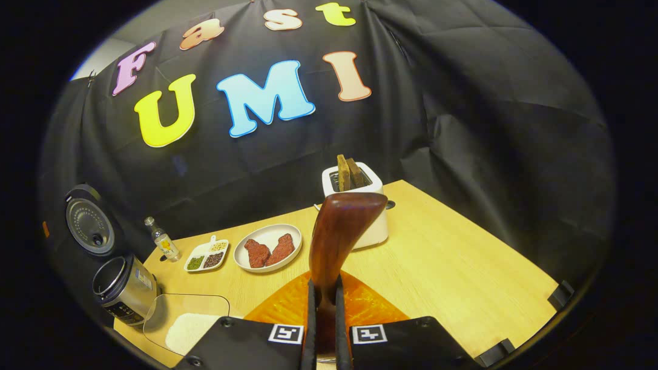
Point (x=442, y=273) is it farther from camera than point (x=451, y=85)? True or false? false
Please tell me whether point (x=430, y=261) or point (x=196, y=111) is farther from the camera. point (x=196, y=111)
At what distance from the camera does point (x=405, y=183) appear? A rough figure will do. 70 cm
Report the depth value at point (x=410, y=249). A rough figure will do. 36 cm
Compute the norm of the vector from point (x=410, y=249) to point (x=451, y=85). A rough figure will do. 79 cm
